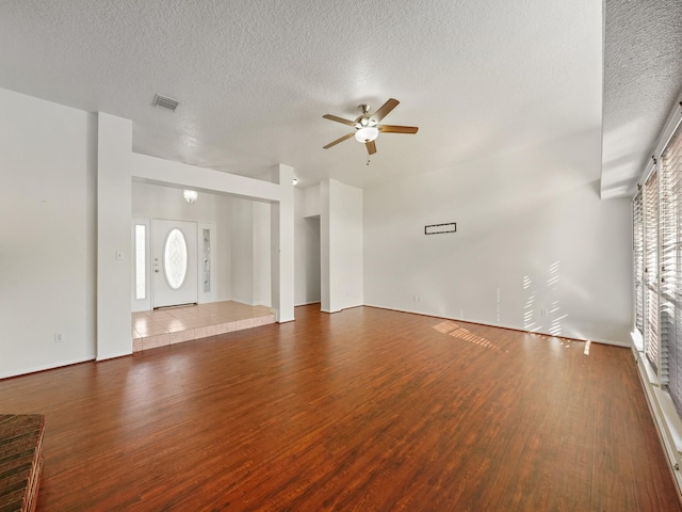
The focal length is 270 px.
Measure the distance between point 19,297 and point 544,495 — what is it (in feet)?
16.2

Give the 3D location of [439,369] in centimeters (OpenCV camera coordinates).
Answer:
(112, 129, 307)

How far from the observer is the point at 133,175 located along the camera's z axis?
3590 millimetres

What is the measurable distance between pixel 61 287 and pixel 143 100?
2.38m

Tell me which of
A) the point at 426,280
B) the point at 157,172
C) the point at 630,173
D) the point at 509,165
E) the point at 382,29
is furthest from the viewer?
the point at 426,280

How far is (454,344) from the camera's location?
3.95 m

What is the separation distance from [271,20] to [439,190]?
444cm

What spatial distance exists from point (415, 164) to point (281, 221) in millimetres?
2804

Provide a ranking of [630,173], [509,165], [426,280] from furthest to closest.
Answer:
[426,280], [509,165], [630,173]

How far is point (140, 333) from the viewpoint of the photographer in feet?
13.2

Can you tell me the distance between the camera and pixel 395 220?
6426mm

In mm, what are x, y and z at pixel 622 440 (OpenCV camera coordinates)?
(1971, 1286, 1896)

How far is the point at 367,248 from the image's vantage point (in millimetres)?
7059

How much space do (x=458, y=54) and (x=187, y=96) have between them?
9.25ft

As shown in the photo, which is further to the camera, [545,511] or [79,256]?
[79,256]

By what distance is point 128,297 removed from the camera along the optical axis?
11.6ft

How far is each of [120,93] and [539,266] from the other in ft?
20.1

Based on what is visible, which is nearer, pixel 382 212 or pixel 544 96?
pixel 544 96

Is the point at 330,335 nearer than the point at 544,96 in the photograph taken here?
No

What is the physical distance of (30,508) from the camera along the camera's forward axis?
124 cm

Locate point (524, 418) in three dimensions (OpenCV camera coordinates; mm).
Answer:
(1458, 1289, 2150)

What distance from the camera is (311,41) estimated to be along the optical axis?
224 centimetres

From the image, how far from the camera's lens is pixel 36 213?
3080mm
